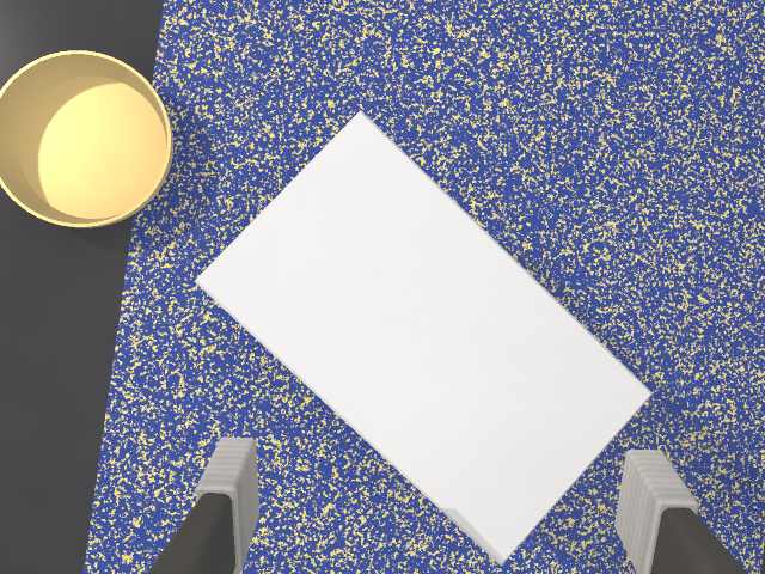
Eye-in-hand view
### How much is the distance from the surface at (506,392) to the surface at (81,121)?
About 18.8 cm.

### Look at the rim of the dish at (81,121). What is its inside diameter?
About 6.2 cm.

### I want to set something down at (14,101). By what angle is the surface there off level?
About 76 degrees.

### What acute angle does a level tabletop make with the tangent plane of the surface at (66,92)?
About 0 degrees.

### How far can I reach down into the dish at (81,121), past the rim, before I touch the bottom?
About 1.4 cm.

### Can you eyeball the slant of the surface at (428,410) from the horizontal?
About 0 degrees.

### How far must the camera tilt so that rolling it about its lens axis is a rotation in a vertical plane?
About 84 degrees.

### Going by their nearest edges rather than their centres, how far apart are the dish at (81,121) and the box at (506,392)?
About 4.2 cm.

